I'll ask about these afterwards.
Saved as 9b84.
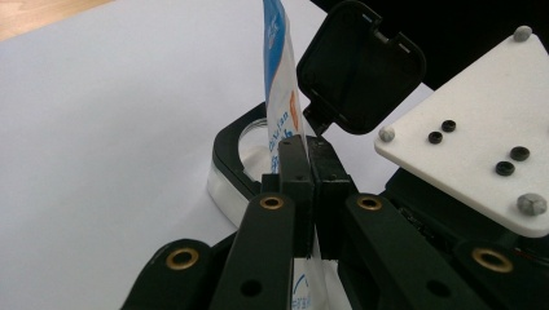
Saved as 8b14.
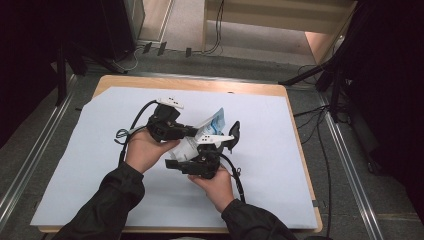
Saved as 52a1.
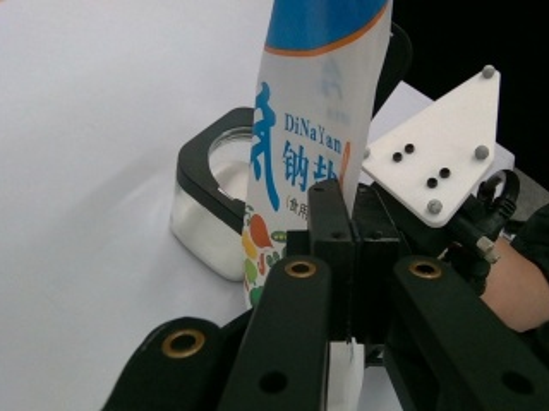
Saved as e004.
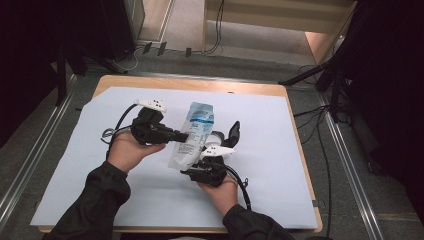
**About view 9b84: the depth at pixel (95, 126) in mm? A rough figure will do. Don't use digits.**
Two hundred fifty-four millimetres

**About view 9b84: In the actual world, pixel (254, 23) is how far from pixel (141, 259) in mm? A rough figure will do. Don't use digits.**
Three hundred sixteen millimetres

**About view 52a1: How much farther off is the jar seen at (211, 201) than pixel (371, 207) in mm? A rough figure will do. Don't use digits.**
One hundred four millimetres

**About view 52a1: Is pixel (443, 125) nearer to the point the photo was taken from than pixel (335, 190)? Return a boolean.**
False

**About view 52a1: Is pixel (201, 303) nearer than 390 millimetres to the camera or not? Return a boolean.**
True

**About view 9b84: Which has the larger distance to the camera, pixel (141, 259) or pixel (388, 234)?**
Pixel (141, 259)

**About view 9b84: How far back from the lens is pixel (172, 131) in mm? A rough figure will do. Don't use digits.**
Two hundred seventy-two millimetres

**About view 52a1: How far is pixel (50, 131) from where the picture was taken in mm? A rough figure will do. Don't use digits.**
Two hundred eighty-four millimetres

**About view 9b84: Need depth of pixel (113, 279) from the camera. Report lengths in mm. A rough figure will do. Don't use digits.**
Two hundred three millimetres

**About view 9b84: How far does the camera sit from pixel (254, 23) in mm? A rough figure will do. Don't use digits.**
Three hundred eighty millimetres

